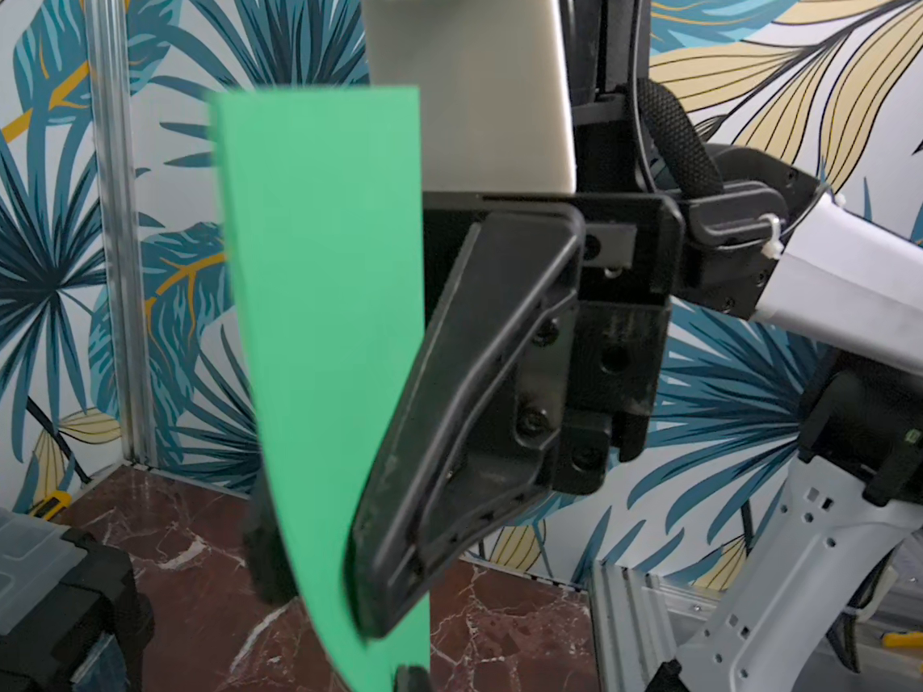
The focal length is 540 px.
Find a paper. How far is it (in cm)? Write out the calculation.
Location: (313, 152)
Opposite edges: (313, 89), (332, 663)
Size in pixels = √((332 − 313)² + (663 − 89)²) = 574 px
Actual size ≈ 6.3 cm
Depth = focal length × actual size ÷ size in pixels = 540 × 6.3 ÷ 574 = 5.9 cm
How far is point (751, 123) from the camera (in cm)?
55.3
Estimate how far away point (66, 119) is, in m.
0.671
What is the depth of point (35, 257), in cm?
66.9
